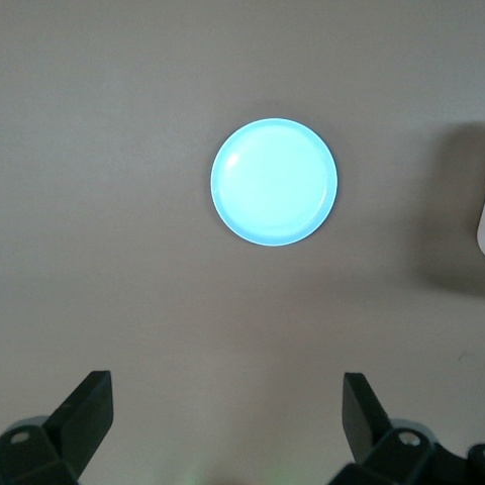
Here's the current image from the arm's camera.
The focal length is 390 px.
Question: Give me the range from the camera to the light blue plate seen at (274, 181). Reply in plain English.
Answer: The light blue plate seen at (274, 181) sits 58.9 cm from the camera.

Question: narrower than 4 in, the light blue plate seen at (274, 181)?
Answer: No

